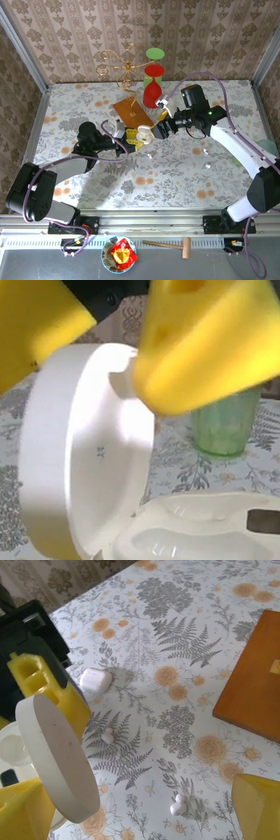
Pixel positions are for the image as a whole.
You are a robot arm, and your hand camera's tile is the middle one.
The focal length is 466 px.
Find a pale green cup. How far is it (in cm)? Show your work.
Location: (229, 422)
Opposite edges: (192, 442), (255, 417)
Size in pixels = sqrt((255 - 192)**2 + (442 - 417)**2) = 68 px
True size ~ 8.3 cm
Depth = focal length * true size / size in pixels = 466 * 8.3 / 68 = 56.9 cm
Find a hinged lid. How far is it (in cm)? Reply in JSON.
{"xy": [80, 451], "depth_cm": 7.6}
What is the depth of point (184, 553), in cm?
7.5
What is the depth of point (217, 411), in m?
0.52
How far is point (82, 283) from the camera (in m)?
0.18
